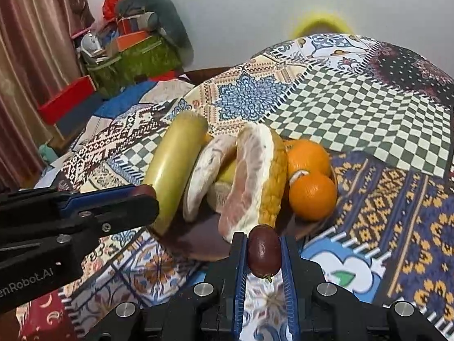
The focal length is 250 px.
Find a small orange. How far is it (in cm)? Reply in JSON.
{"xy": [312, 194], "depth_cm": 18.3}
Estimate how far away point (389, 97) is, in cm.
35.4
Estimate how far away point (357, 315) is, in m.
0.065
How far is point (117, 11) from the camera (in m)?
1.255
